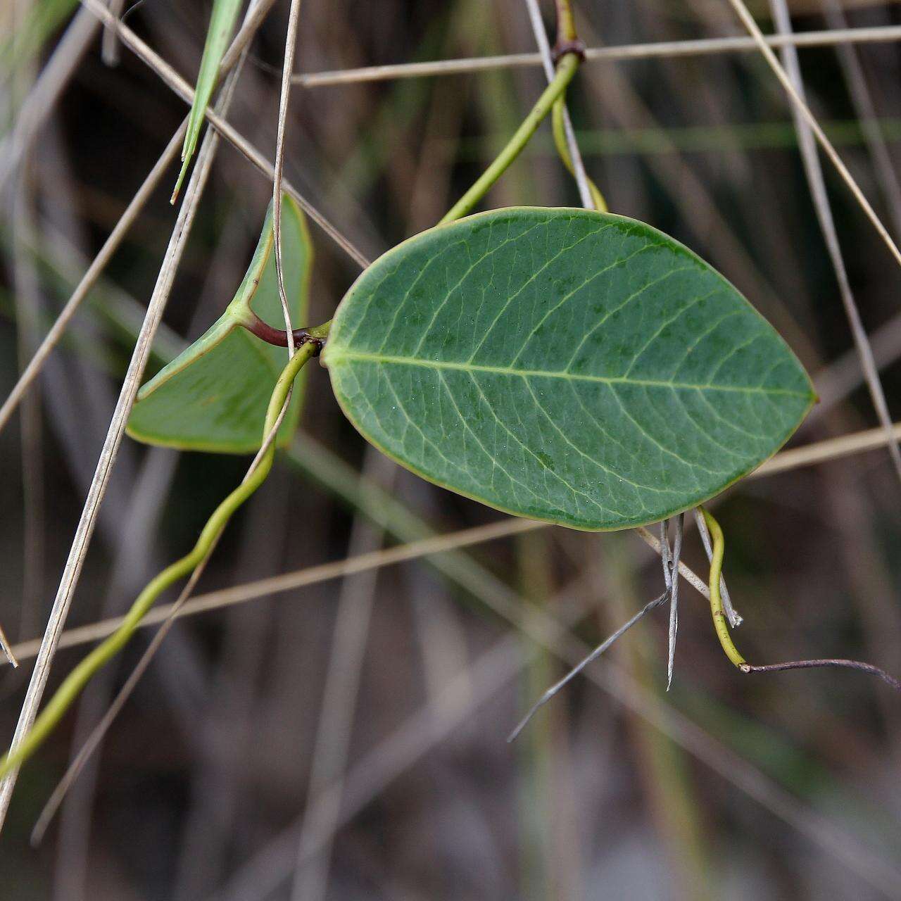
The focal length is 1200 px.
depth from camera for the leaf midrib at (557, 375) ~14.4 cm
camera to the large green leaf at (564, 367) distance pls ~14.4 cm
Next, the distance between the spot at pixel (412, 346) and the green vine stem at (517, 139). ~3.7 cm
